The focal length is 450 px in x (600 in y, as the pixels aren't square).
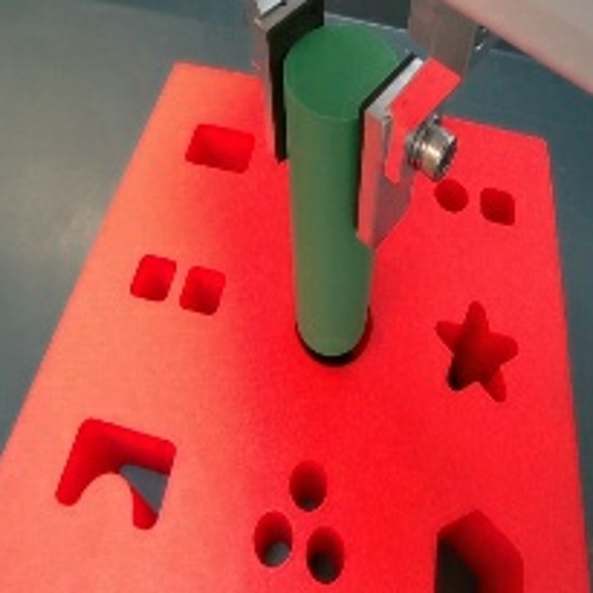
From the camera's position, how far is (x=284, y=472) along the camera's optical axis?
0.181 metres

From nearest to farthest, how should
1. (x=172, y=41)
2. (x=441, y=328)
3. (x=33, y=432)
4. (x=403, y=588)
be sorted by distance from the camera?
(x=403, y=588) → (x=33, y=432) → (x=441, y=328) → (x=172, y=41)

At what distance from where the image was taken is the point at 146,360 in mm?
200

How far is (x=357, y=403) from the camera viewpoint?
0.631 ft

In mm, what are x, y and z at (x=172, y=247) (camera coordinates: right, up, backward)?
(-61, 18, -223)

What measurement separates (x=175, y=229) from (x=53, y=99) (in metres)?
0.185

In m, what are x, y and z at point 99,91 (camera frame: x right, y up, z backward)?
(-0.149, 0.117, -0.340)

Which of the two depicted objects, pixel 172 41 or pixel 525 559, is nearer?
pixel 525 559

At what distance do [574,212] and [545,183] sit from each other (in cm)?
7.7

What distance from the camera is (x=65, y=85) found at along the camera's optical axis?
0.343m

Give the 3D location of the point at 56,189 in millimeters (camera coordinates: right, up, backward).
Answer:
(-160, 54, -302)

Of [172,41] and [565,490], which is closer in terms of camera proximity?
[565,490]

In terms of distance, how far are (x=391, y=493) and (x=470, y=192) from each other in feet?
0.425

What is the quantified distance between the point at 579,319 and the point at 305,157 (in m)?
0.222

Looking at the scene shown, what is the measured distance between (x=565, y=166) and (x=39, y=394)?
0.341m

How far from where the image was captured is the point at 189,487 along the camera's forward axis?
7.03 inches

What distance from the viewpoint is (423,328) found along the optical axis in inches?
8.13

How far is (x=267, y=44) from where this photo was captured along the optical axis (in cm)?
12.3

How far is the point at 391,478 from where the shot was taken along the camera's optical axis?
7.09 inches

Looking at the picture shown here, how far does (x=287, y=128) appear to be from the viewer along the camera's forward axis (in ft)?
0.437

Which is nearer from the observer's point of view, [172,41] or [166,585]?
[166,585]

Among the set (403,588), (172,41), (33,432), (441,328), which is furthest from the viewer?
(172,41)

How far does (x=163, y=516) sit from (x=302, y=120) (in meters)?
0.123
